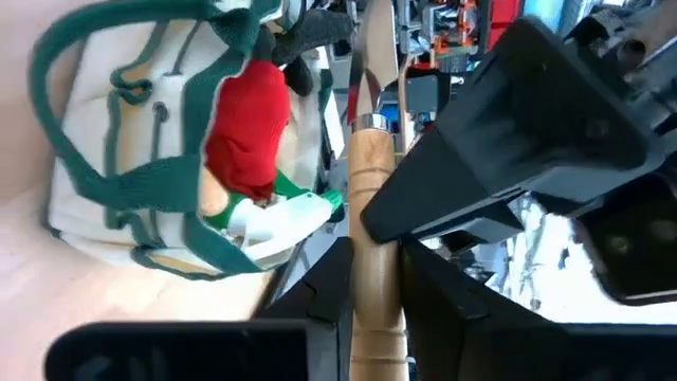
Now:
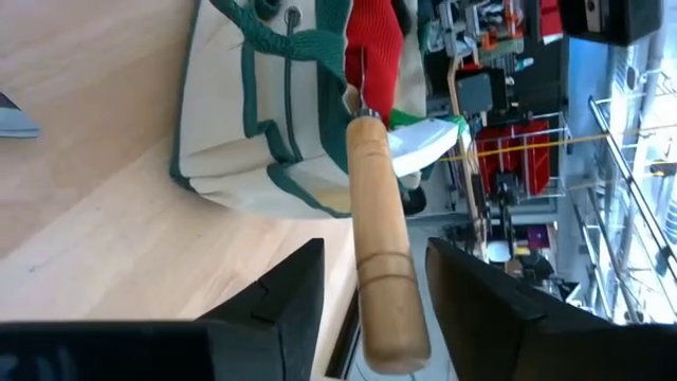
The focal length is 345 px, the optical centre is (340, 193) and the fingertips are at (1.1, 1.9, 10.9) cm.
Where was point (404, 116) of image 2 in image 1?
[288, 186]
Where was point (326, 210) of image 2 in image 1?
[199, 276]
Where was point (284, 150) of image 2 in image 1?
[147, 240]
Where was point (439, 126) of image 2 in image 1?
[317, 200]
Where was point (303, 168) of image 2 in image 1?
[167, 254]
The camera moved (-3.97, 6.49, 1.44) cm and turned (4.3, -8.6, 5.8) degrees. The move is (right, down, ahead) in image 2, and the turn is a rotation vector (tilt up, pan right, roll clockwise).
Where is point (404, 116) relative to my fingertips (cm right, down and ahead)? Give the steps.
Match in image 1: (288, 186)
Lens distortion: small
Corrected for the turn = (288, 186) rotated by (-4.3, 8.6, -5.8) degrees = (341, 214)
Disparity in y = 214 - 116 = 98 px
Pixels from centre = 214 - 193 = 21 px
Depth = (focal length * move down - pixels from centre * move ahead) / disparity = (345 * 6.49 - 21 * 1.44) / 98 = (2239.05 - 30.24) / 98 = 2208.81 / 98 = 22.5 cm
Right of the camera = (x - centre x) * depth / focal length = (404 - 340) * 22.5 / 345 = 4.2 cm
Down from the camera = (y - centre y) * depth / focal length = (116 - 193) * 22.5 / 345 = -5.0 cm
From the fingertips = (right, down, depth) - fingertips = (4.2, -5.0, 22.5) - (1.1, 1.9, 10.9) = (3.1, -6.9, 11.6) cm
Would closing now pinch that exact spot? no
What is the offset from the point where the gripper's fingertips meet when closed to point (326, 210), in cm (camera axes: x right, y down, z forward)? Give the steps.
Match in image 1: (199, 276)
Lens distortion: small
Corrected for the turn = (199, 276) rotated by (-4.3, 8.6, -5.8) degrees = (264, 310)
Disparity in y = 310 - 210 = 100 px
Pixels from centre = 310 - 193 = 117 px
Depth = (focal length * move down - pixels from centre * move ahead) / disparity = (345 * 6.49 - 117 * 1.44) / 100 = (2239.05 - 168.48) / 100 = 2070.57 / 100 = 20.7 cm
Right of the camera = (x - centre x) * depth / focal length = (326 - 340) * 20.7 / 345 = -0.8 cm
Down from the camera = (y - centre y) * depth / focal length = (210 - 193) * 20.7 / 345 = 1.0 cm
From the fingertips = (right, down, depth) - fingertips = (-0.8, 1.0, 20.7) - (1.1, 1.9, 10.9) = (-1.9, -0.9, 9.8) cm
Would closing now pinch that exact spot? no
